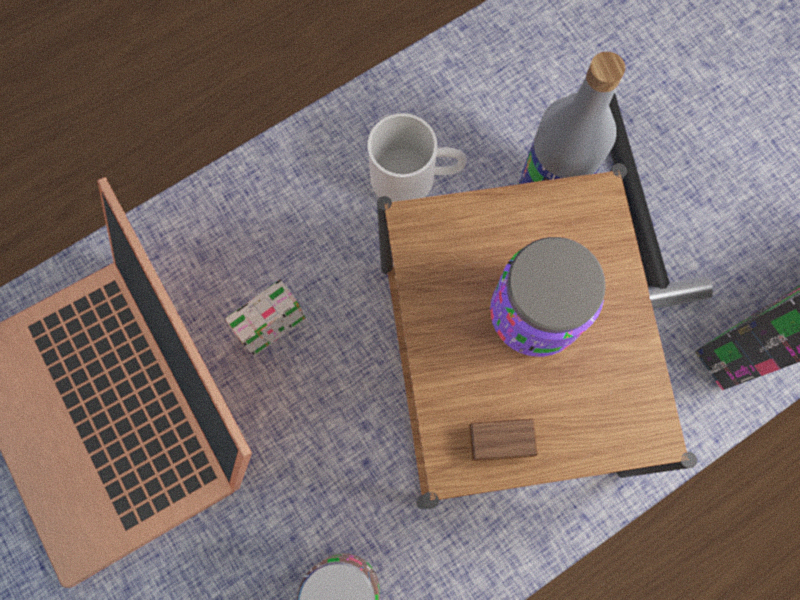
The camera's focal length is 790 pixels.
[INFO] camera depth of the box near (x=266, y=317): 85.6cm
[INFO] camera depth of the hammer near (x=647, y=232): 93.0cm
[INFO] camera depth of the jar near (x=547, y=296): 61.9cm
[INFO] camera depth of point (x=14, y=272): 192.1cm
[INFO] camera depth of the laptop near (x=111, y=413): 88.5cm
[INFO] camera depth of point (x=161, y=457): 87.3cm
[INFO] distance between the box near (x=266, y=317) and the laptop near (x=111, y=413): 21.1cm
